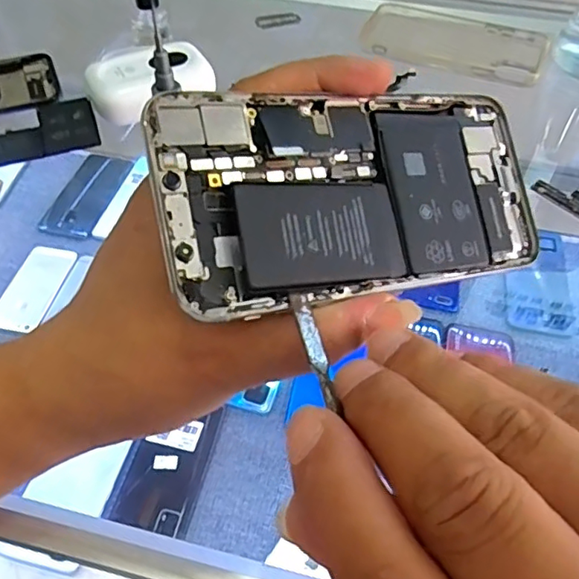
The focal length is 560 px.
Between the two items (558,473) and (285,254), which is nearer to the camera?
(558,473)

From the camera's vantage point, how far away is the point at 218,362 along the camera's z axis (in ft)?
0.56

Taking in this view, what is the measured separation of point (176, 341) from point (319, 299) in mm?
46

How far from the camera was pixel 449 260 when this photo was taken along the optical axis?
0.20 m

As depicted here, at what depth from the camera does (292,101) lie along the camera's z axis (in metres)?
0.18

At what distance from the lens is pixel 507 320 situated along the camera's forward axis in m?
0.63

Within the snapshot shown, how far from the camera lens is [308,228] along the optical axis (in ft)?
0.57

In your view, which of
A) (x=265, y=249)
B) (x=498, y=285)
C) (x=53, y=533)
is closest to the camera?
(x=265, y=249)

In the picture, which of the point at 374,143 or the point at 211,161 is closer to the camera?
the point at 211,161

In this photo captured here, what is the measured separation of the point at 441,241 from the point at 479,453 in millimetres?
95

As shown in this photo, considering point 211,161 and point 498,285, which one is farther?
point 498,285

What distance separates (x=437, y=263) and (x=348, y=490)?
0.319 feet

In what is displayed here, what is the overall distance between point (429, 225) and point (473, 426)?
85 millimetres

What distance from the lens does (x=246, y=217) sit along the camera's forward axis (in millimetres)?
165

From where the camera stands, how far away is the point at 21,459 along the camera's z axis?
200mm

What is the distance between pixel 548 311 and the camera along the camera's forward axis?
2.108ft

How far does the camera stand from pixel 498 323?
0.63m

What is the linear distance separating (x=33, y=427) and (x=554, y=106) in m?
0.48

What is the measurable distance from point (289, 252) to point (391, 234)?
41 millimetres

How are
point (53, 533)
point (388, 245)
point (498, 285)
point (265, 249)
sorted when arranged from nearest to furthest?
point (265, 249) → point (388, 245) → point (53, 533) → point (498, 285)

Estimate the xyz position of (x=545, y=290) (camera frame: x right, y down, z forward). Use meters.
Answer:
(0.305, 0.001, 0.660)

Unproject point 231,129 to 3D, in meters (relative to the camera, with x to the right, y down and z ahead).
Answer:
(-0.018, -0.049, 0.172)

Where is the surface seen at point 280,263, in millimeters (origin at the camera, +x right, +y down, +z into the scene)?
(-3, -8, 167)
